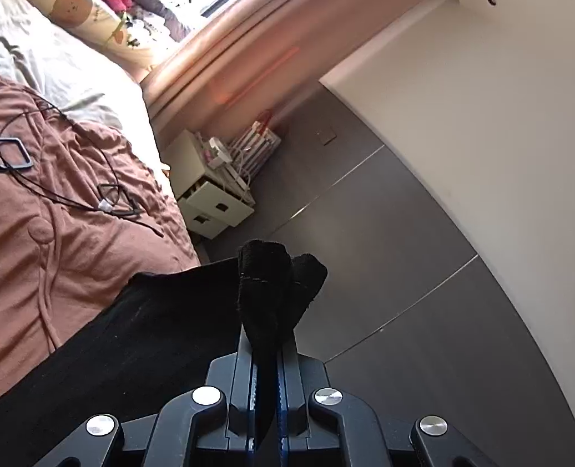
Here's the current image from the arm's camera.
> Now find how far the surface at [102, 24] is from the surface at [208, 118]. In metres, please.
Close to 0.684 m.
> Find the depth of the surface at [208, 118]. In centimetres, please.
Depth: 152.3 cm.
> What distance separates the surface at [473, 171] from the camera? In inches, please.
I'd say 53.2 in.
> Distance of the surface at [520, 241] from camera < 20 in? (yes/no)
no
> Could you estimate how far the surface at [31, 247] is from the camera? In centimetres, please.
It's roughly 42.9 cm from the lens.
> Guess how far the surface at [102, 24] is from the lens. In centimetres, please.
Close to 105.6 cm.
